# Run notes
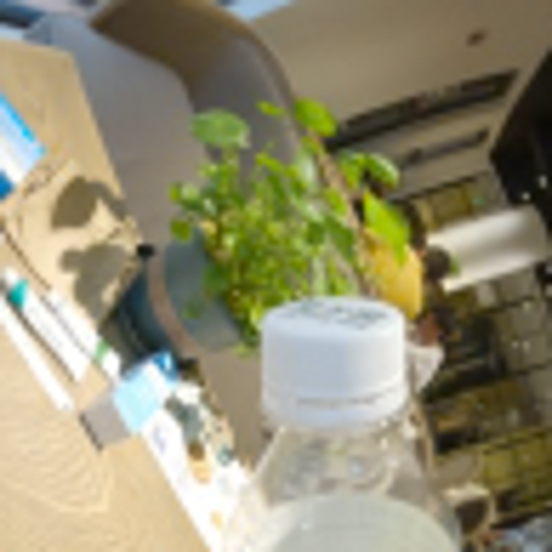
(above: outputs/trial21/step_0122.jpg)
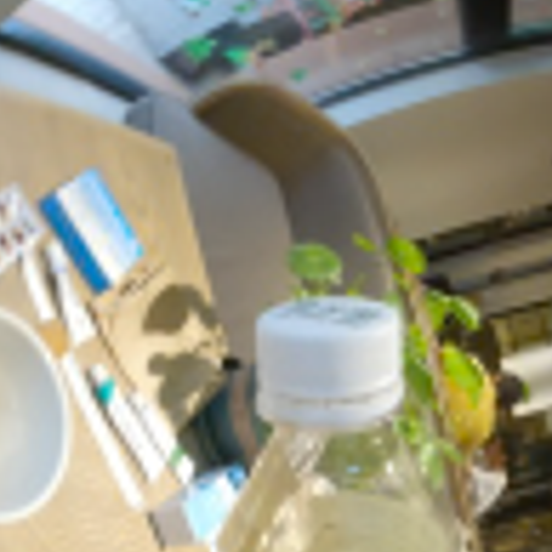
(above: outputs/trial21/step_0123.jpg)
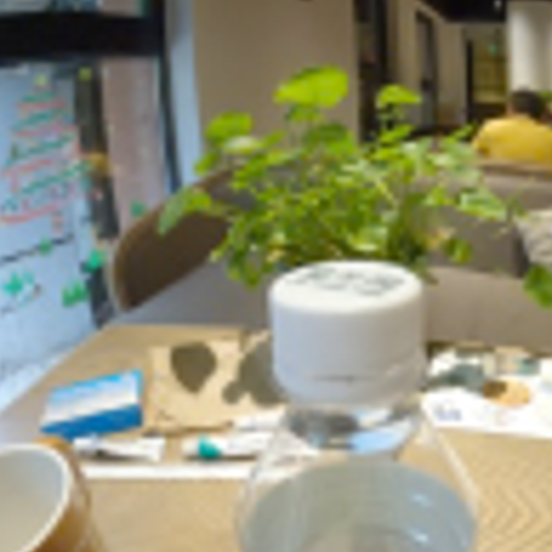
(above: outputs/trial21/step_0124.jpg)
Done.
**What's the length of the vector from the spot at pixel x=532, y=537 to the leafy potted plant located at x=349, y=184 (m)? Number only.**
0.31

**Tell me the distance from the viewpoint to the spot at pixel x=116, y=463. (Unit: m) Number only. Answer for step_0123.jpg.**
0.38

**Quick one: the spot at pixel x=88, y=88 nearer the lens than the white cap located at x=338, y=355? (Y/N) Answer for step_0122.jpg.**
N.

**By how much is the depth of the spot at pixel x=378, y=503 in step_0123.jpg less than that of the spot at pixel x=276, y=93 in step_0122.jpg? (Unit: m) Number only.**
1.28

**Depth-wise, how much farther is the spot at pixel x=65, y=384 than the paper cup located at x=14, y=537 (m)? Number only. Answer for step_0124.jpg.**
0.35

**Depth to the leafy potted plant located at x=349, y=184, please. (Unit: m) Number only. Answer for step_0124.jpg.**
0.42

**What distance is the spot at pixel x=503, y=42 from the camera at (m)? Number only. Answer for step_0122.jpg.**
2.52

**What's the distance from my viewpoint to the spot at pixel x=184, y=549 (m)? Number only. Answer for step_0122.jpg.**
0.42

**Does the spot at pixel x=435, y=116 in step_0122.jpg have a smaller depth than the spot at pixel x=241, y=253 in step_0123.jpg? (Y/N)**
N.

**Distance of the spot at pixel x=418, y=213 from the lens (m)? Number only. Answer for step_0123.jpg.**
2.95

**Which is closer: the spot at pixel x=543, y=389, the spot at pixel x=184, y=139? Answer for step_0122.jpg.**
spot at pixel x=184, y=139

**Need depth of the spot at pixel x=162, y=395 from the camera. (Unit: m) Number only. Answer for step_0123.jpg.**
0.46

